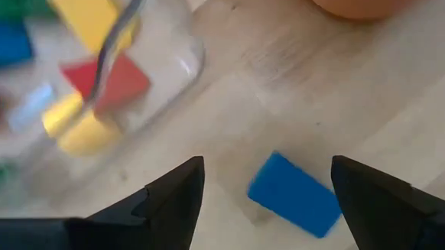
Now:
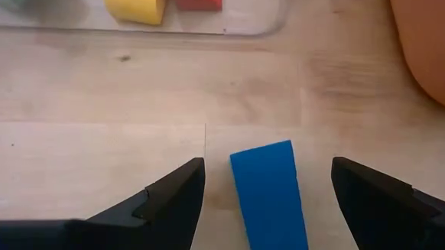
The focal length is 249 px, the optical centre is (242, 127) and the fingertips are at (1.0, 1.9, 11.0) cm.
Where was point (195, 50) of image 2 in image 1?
[162, 127]
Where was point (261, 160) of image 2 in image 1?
[270, 176]
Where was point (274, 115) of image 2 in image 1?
[253, 127]
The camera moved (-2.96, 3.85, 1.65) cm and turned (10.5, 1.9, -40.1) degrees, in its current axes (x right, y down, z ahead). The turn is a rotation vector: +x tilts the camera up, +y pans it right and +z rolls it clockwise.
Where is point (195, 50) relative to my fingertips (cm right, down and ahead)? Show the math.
Match in image 1: (162, 127)
Lens distortion: small
Without the rotation = (162, 127) rotated by (-10.5, -1.9, 40.1) degrees = (157, 114)
Shift in y = 114 - 50 = 64 px
Pixels from centre = 114 - 127 = -13 px
Depth = (focal length × move down - pixels from centre × move ahead) / shift = (249 × 3.85 - (-13) × 1.65) / 64 = (958.65 - (-21.45)) / 64 = 980.1 / 64 = 15.3 cm
Right of the camera = (x - centre x) × depth / focal length = (195 - 242) × 15.3 / 249 = -2.9 cm
Down from the camera = (y - centre y) × depth / focal length = (50 - 127) × 15.3 / 249 = -4.7 cm
From the fingertips = (right, down, depth) - fingertips = (-2.9, -4.7, 15.3) - (1.0, 1.9, 11.0) = (-3.9, -6.6, 4.3) cm
Would the fingertips close on that exact spot? no
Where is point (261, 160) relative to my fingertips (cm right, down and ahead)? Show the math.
Match in image 1: (270, 176)
Lens distortion: small
Without the rotation = (270, 176) rotated by (-10.5, -1.9, 40.1) degrees = (207, 226)
Shift in y = 226 - 160 = 66 px
Pixels from centre = 226 - 127 = 99 px
Depth = (focal length × move down - pixels from centre × move ahead) / shift = (249 × 3.85 - 99 × 1.65) / 66 = (958.65 - 163.35) / 66 = 795.3 / 66 = 12.0 cm
Right of the camera = (x - centre x) × depth / focal length = (261 - 242) × 12.0 / 249 = 0.9 cm
Down from the camera = (y - centre y) × depth / focal length = (160 - 127) × 12.0 / 249 = 1.6 cm
From the fingertips = (right, down, depth) - fingertips = (0.9, 1.6, 12.0) - (1.0, 1.9, 11.0) = (-0.1, -0.3, 1.0) cm
Would the fingertips close on that exact spot? maybe
